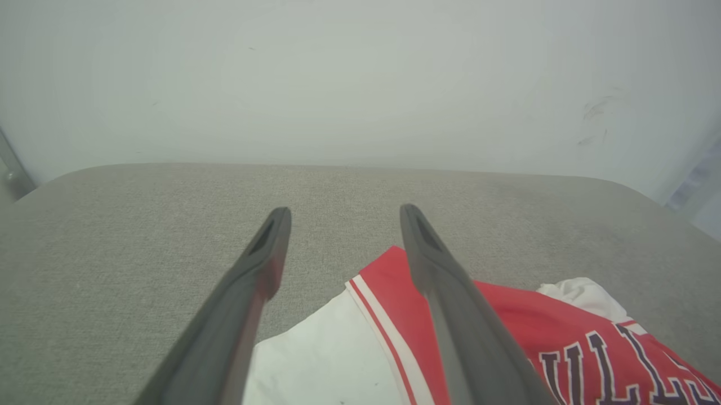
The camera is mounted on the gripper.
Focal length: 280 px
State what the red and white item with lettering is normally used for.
It is normally worn as clothing.
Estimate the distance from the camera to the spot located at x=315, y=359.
0.207 meters
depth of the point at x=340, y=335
0.223 meters
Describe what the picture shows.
Two gripper fingers reach over a grey surface where a red and white garment with large lettering lies, with a pale wall behind.
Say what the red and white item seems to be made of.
Fabric
